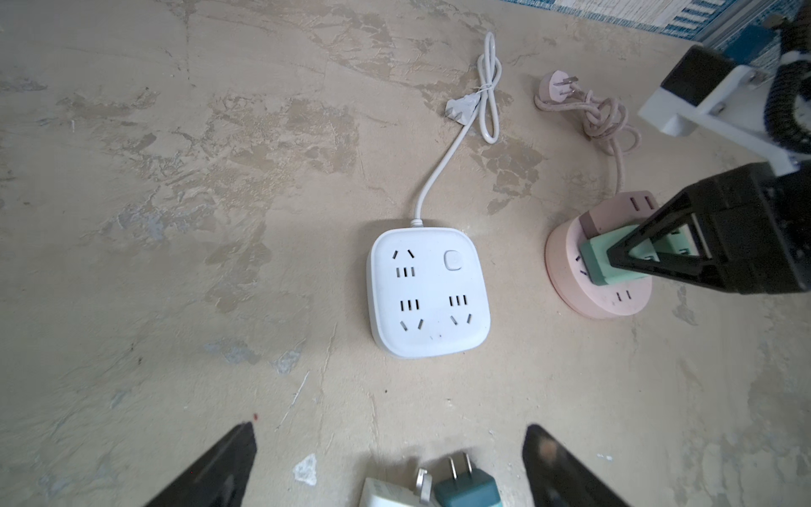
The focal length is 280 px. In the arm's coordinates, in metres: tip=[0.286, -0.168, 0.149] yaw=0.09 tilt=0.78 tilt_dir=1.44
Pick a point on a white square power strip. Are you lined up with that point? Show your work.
White square power strip: at (429, 307)
Going straight down, the gripper lands at: (348, 366)
Error right in the picture ≈ 0.060 m
Error up in the picture ≈ 0.042 m
Picture right, in the arm's axes = (cos(yaw), sin(yaw)) = (cos(0.09), sin(0.09)) = (0.996, 0.090)
Picture up, in the arm's axes = (-sin(yaw), cos(yaw)) = (-0.090, 0.996)
Move = error right × picture right + error up × picture up = 0.060 × (0.996, 0.090) + 0.042 × (-0.090, 0.996) = (0.056, 0.047) m
Target = tip + move = (0.286, -0.168) + (0.056, 0.047) = (0.342, -0.121) m
Length of the move = √(0.056² + 0.047²) = 0.073 m
Lined up (within 0.02 m)? 0.073 ≥ 0.02, so no
